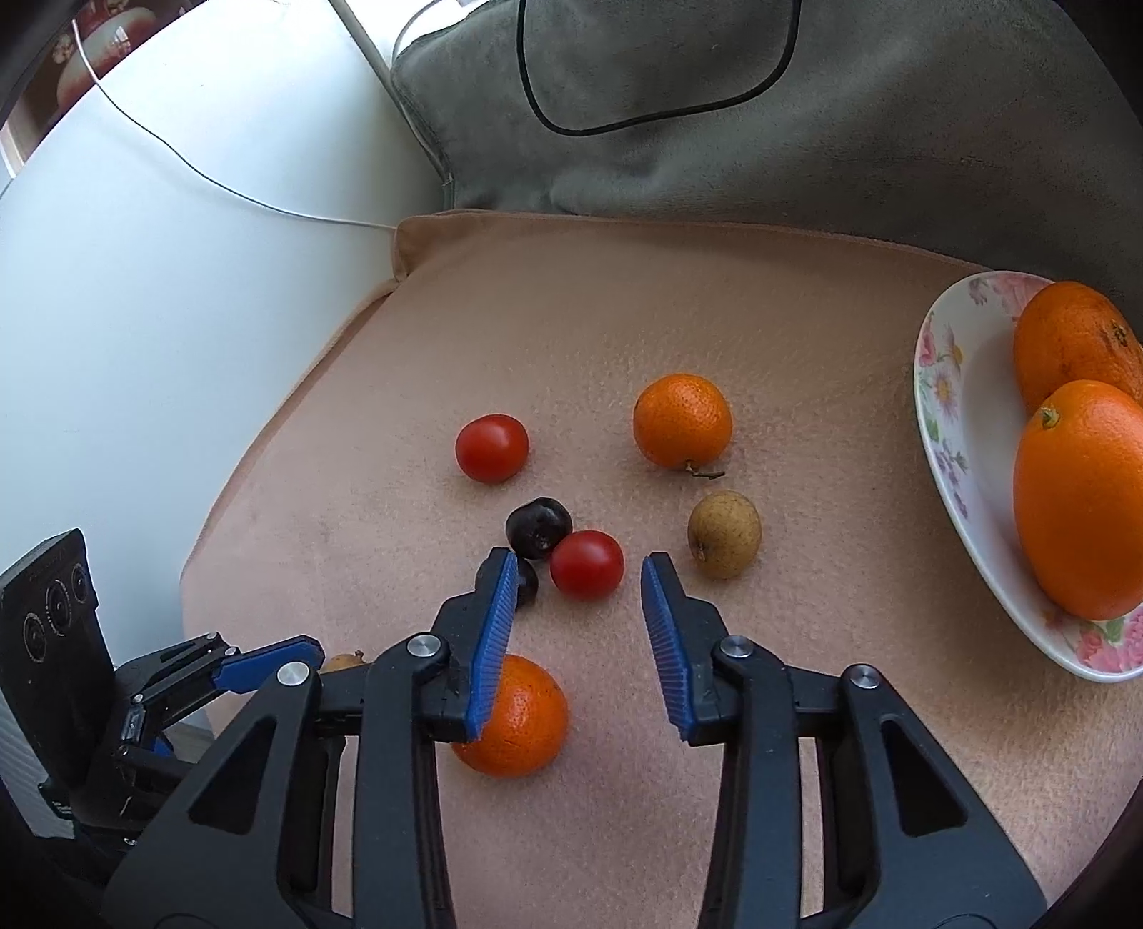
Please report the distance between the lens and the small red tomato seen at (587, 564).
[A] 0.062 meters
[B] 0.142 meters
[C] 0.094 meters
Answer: [B] 0.142 meters
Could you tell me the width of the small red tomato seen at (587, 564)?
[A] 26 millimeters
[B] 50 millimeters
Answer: [A] 26 millimeters
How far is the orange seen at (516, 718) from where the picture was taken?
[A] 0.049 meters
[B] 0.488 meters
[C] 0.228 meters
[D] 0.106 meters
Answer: [D] 0.106 meters
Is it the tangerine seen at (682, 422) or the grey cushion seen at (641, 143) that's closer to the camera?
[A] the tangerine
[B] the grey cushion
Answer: [A] the tangerine
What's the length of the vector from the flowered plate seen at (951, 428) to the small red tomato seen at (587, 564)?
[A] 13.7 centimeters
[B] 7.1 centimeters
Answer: [A] 13.7 centimeters
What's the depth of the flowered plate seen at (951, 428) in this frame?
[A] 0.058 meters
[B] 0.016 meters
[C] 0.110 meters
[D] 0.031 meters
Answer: [C] 0.110 meters
